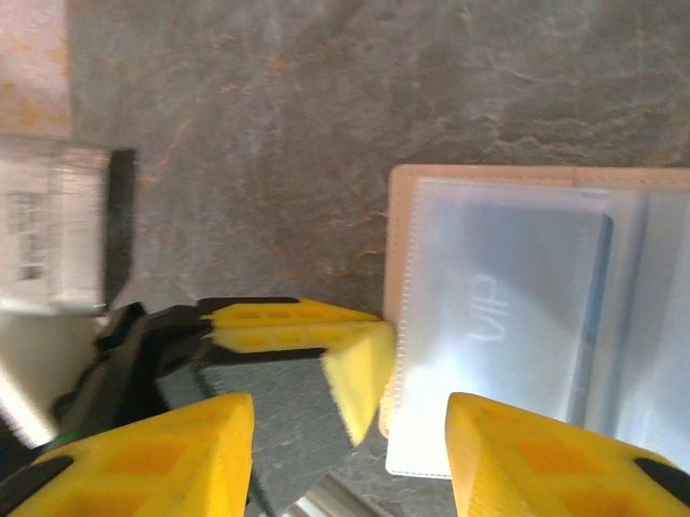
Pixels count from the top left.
Q1. What's the depth to the point at (578, 279)?
A1. 11.0 cm

Q2. How far is the point at (91, 220) from where the picture was taken?
A2. 9.6 cm

Q3. How far does the camera sit from the point at (467, 493)?
A3. 7.9 cm

